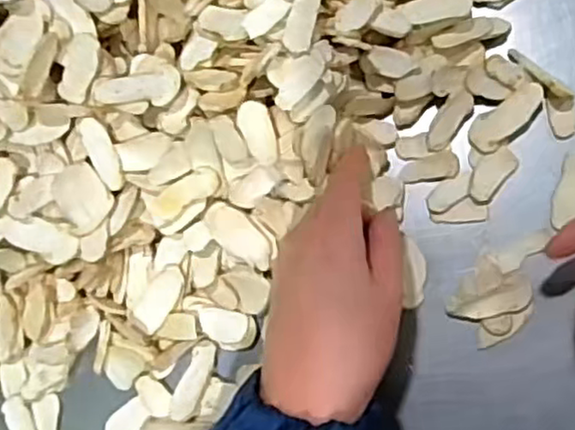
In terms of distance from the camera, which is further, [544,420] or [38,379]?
[38,379]

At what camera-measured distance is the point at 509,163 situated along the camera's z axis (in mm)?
383

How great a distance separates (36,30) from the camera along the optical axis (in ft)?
1.27

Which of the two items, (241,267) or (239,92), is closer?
(239,92)

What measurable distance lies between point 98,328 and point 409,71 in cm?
24.4

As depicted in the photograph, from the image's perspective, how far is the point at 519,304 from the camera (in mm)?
373

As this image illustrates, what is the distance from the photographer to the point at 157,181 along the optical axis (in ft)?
1.33

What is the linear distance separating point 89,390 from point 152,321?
6.6 cm

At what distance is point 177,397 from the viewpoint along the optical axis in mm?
426

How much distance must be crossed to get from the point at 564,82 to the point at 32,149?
31.1 cm

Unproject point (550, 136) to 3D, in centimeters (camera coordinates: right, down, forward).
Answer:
(15.5, -4.6, 38.1)

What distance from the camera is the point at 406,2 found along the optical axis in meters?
0.37

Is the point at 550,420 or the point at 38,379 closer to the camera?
the point at 550,420

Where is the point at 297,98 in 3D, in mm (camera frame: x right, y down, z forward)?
(6, -63, 362)

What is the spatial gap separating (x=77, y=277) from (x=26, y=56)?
0.14 metres

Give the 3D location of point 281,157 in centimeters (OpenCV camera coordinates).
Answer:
(-0.3, -3.3, 37.7)

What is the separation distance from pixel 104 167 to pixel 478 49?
231mm

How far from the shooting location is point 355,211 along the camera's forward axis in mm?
334

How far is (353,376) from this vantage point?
1.028ft

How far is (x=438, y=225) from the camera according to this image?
392mm

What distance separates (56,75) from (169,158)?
0.08 meters
